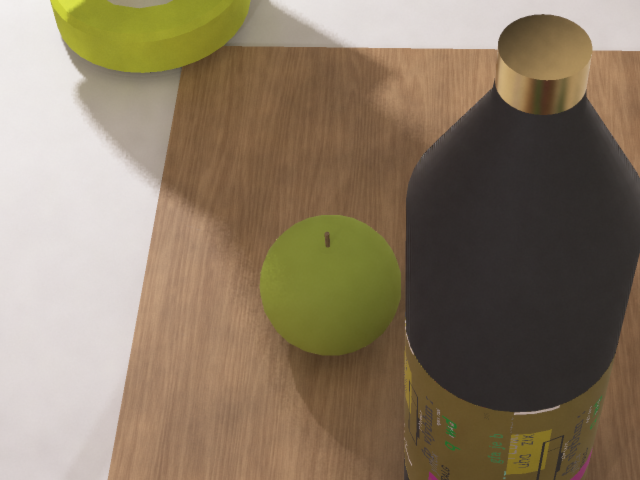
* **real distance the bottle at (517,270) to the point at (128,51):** 18 in
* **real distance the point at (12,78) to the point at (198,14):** 5 in
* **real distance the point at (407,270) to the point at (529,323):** 2 in
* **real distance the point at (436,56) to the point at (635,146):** 6 in
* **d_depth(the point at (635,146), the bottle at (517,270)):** 14 in
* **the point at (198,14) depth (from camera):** 33 in
